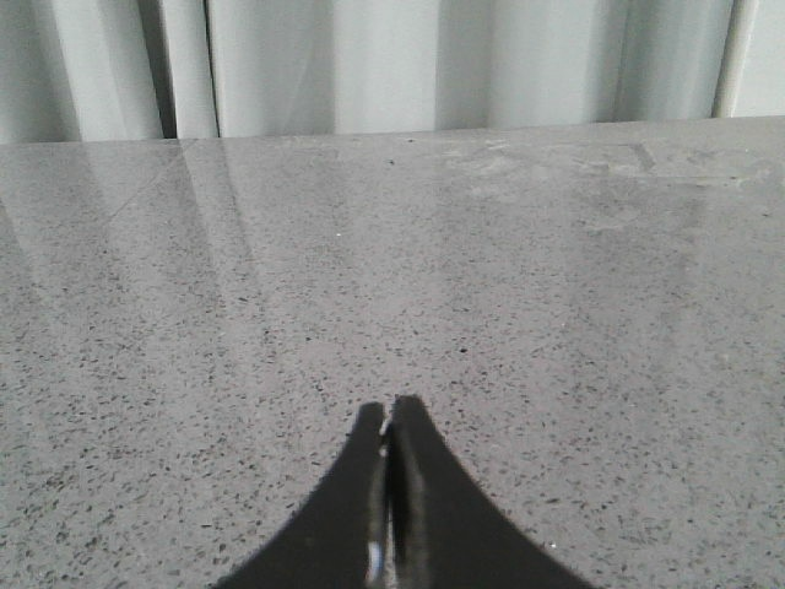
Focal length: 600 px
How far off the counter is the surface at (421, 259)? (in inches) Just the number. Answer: 0.0
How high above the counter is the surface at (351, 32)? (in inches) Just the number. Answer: 3.9
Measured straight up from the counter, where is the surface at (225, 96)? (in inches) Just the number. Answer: 1.7
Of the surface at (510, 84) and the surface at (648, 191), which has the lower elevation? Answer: surface at (648, 191)
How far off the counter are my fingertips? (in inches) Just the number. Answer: 3.0
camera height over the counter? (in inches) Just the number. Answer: 6.2
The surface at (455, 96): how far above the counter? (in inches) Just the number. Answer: 1.3
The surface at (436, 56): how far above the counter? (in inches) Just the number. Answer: 2.9
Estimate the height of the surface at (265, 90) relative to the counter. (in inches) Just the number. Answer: 1.8
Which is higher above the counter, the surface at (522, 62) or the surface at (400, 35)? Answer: surface at (400, 35)
